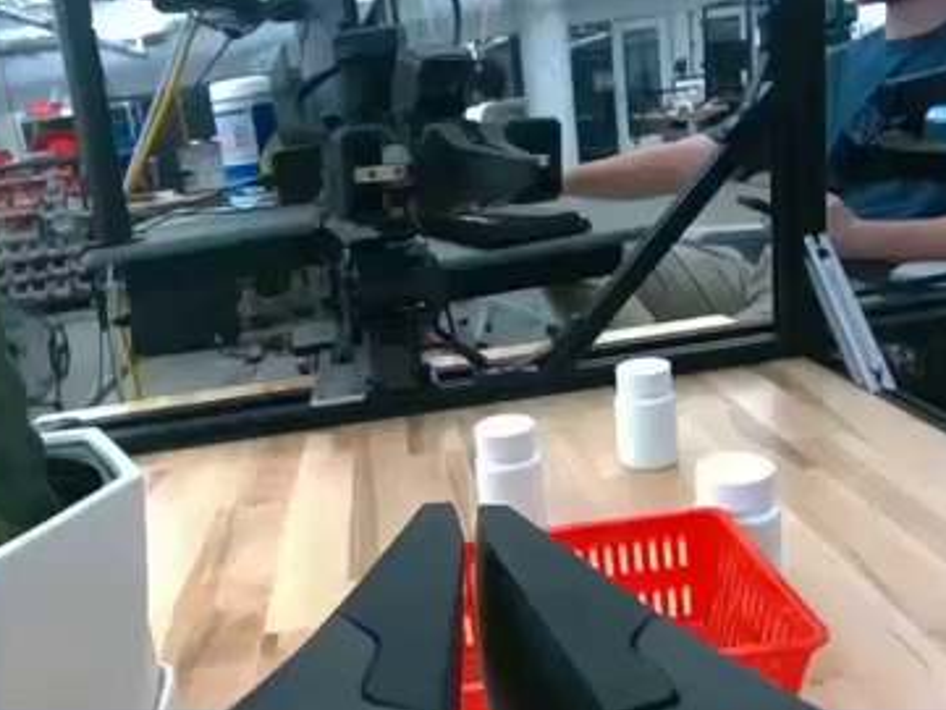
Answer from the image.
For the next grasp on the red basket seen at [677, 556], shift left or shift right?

right

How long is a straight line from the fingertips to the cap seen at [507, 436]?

40.4cm

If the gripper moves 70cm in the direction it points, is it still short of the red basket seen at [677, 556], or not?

no

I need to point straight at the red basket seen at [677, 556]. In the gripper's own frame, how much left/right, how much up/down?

right: 13.0cm, down: 16.2cm

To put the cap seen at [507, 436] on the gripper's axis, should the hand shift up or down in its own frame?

down

